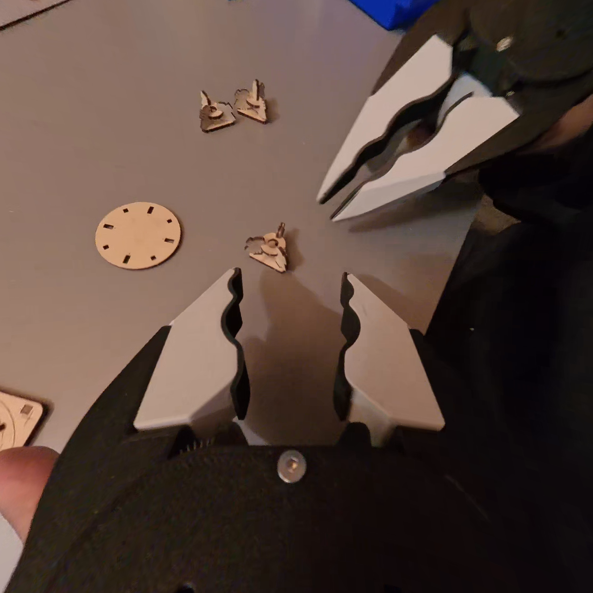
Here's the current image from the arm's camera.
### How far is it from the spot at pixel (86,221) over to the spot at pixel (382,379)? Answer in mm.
210 mm

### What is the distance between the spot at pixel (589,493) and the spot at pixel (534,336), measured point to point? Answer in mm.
80 mm

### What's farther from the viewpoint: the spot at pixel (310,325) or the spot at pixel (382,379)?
the spot at pixel (310,325)

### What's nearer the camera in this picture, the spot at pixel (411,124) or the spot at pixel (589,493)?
the spot at pixel (589,493)

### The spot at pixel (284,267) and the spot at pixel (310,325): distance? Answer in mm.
44 mm

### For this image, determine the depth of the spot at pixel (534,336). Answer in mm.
158 mm

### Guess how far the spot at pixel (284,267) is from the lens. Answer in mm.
172 mm

